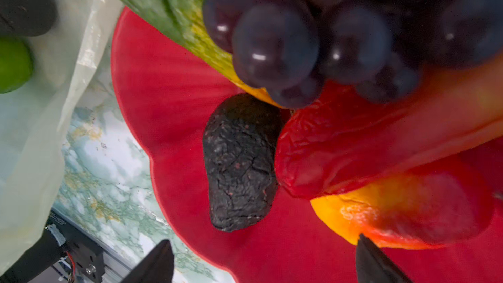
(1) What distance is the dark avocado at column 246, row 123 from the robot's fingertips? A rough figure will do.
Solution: Roughly 5 cm.
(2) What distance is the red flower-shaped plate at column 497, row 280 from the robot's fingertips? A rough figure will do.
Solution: Roughly 11 cm.
